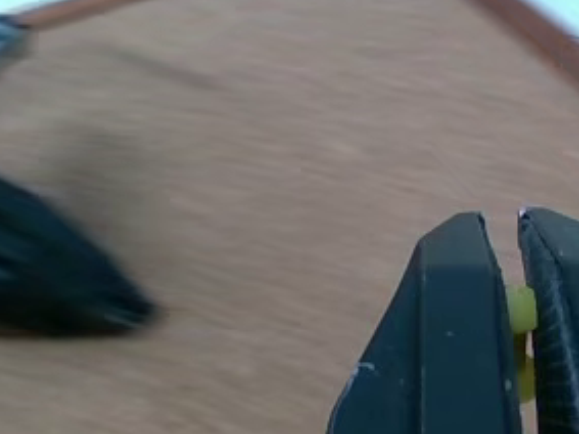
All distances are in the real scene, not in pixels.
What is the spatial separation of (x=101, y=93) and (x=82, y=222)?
0.231 feet

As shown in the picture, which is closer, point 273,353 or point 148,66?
point 273,353

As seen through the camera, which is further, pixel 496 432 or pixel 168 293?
pixel 168 293

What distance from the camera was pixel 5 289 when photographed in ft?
0.713

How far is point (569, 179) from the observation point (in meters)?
0.234

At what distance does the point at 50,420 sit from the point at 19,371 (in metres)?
0.019

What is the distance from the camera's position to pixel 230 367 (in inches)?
8.21

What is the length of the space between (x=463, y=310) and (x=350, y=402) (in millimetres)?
14

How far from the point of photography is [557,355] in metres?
0.070

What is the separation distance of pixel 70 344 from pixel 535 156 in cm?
14.4

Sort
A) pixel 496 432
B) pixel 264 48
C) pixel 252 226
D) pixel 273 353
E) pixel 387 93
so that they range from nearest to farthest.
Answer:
pixel 496 432 < pixel 273 353 < pixel 252 226 < pixel 387 93 < pixel 264 48

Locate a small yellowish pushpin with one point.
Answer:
(524, 316)

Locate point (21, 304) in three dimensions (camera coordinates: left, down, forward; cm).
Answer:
(6.7, 2.2, 22.0)

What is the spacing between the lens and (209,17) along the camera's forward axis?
13.42 inches

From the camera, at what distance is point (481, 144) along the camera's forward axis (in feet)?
0.830

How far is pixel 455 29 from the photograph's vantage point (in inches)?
12.05

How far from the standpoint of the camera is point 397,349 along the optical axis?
0.072 m

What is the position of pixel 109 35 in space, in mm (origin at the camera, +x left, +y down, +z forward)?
(72, -74, 341)
